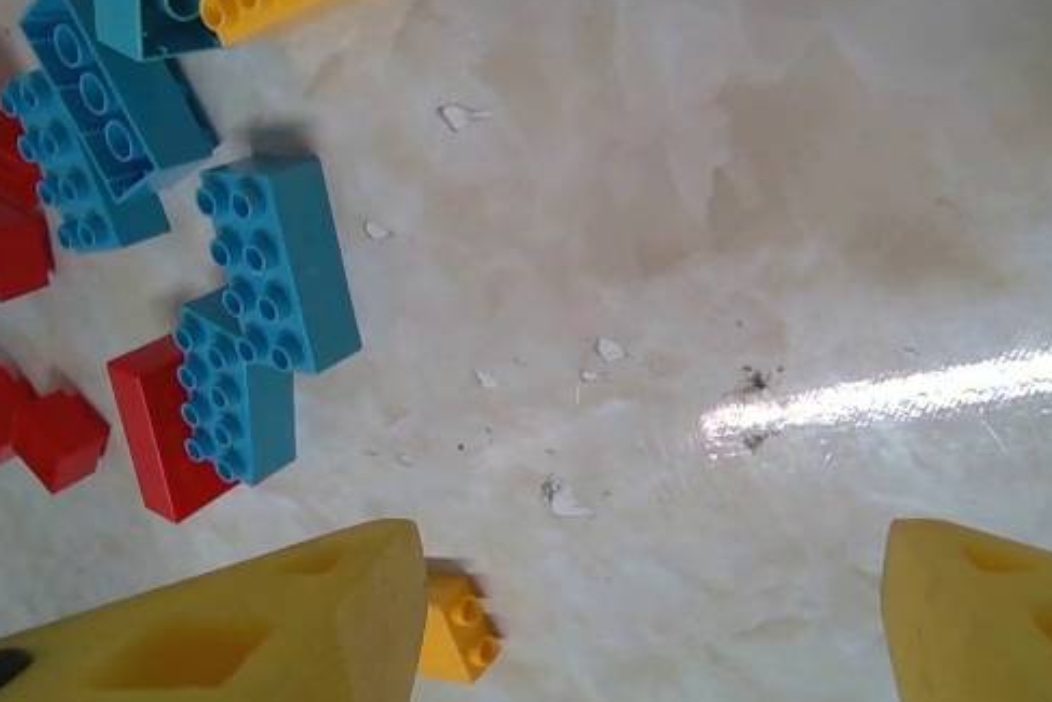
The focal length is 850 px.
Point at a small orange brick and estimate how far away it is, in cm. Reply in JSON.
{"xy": [459, 625], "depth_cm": 27.6}
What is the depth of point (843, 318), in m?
0.187
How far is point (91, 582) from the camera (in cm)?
45.2
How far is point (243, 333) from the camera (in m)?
0.268
